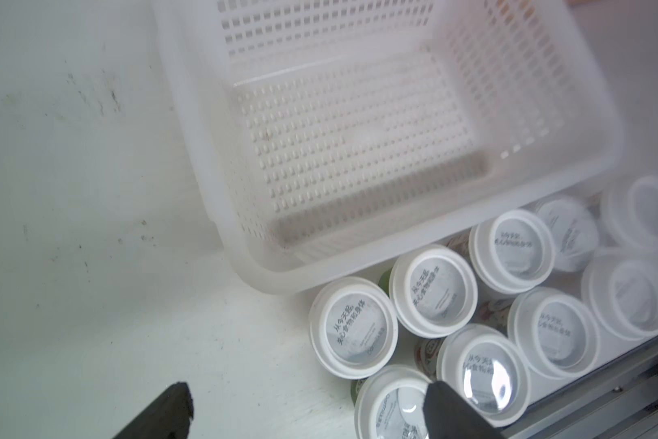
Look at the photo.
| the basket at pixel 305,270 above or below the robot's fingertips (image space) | above |
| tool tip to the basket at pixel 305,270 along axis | 0.10 m |
